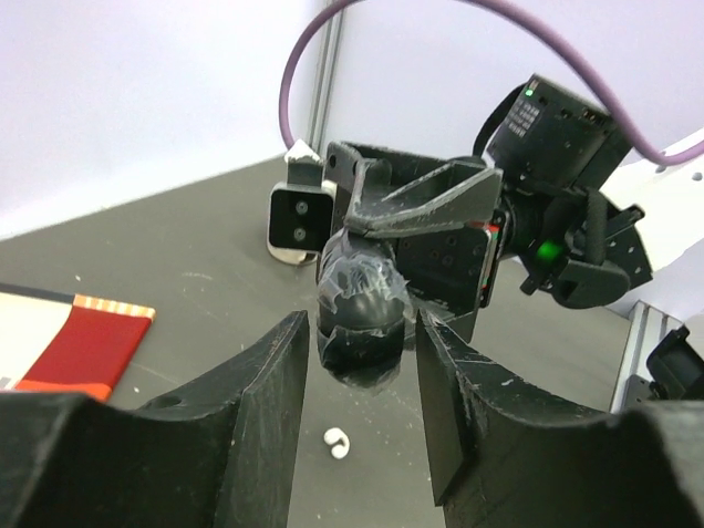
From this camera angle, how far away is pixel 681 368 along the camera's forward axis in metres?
0.415

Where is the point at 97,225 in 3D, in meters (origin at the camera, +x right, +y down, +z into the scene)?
(-0.357, -0.055, 0.608)

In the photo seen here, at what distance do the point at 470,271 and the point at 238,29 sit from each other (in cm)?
68.4

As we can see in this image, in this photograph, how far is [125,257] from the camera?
568 mm

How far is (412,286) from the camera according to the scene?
21.7 cm

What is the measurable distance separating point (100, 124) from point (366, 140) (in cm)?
51.2

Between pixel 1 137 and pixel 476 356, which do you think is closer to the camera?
pixel 476 356

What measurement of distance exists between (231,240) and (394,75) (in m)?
0.467

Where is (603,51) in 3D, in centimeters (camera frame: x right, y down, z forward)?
(37.4, -31.5, 63.0)

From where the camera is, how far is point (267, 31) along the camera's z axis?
2.477ft

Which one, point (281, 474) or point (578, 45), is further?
point (578, 45)

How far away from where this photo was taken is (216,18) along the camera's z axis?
2.188ft

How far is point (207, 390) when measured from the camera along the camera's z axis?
82mm

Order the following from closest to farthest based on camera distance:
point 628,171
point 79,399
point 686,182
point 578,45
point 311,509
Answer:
point 79,399
point 686,182
point 628,171
point 311,509
point 578,45

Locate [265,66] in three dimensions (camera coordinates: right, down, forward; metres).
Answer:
(-0.159, -0.361, 0.792)

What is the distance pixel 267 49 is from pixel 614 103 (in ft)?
2.249

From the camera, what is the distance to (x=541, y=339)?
607 mm

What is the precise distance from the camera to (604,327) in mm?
661

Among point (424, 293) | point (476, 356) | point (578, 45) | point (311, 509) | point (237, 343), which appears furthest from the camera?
point (578, 45)

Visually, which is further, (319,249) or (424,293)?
(319,249)

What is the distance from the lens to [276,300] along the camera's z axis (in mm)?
560

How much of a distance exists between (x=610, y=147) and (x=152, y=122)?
0.638 meters

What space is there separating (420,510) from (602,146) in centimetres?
33.1
